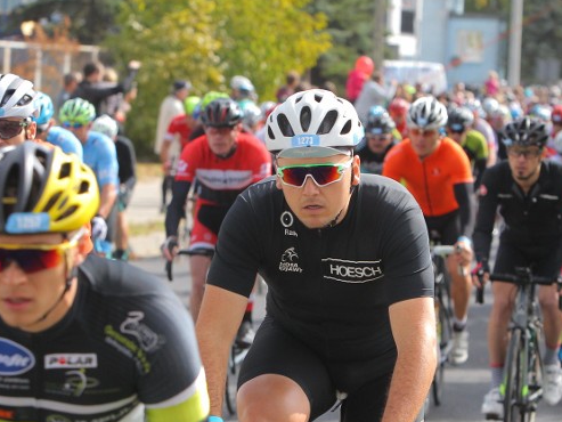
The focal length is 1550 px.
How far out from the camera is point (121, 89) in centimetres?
1899

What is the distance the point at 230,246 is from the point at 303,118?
494mm

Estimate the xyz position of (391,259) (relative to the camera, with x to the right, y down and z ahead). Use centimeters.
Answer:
(36, 16, 507)

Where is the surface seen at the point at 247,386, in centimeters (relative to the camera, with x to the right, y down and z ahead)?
(-11, 57, 509)

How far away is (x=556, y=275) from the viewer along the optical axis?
911cm

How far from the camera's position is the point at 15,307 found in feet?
11.5

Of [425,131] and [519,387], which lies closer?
[519,387]

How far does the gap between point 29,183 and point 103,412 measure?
68cm

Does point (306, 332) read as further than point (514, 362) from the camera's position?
No

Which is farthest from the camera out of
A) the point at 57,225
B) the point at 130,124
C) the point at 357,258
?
the point at 130,124

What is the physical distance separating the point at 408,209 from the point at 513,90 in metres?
38.9

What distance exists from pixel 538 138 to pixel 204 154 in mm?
2491

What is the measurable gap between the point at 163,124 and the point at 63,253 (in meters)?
18.8

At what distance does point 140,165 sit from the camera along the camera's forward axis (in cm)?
3228

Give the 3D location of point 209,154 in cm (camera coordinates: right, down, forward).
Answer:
(-49, -39, 1062)

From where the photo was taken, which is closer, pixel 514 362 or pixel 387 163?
pixel 514 362

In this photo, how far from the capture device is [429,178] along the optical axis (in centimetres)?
1123

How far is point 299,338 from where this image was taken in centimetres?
538

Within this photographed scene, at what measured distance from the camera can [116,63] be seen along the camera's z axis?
3425 cm

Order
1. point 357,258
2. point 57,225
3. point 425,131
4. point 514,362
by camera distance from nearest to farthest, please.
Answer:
point 57,225 < point 357,258 < point 514,362 < point 425,131

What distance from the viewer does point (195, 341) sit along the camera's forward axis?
12.4 ft

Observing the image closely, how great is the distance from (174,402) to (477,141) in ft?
43.7

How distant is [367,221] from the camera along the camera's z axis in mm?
5150
